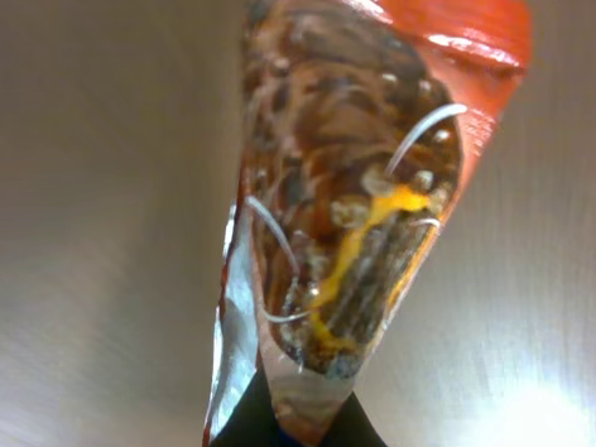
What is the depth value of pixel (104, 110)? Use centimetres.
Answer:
15.4 centimetres
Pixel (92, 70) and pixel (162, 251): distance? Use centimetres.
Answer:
7.3 centimetres
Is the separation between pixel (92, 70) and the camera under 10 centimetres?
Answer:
No
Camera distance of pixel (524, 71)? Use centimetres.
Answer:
14.6 centimetres
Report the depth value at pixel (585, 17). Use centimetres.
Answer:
14.6 centimetres
